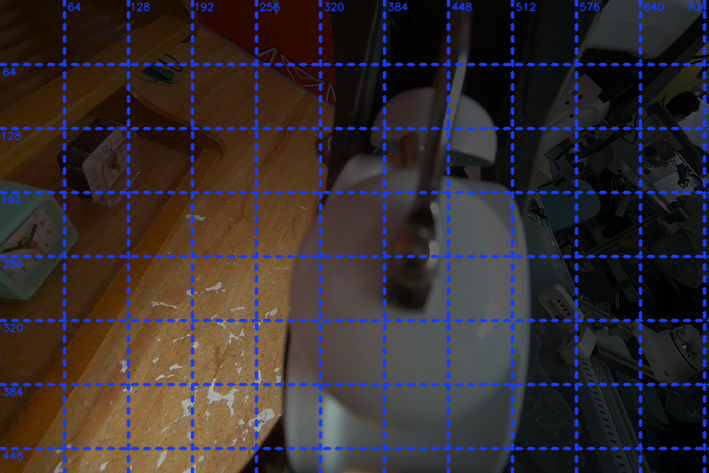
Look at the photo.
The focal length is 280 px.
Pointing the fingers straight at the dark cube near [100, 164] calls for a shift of 25.9 cm left and 2.6 cm up.
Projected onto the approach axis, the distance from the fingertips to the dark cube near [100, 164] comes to 18.3 cm.
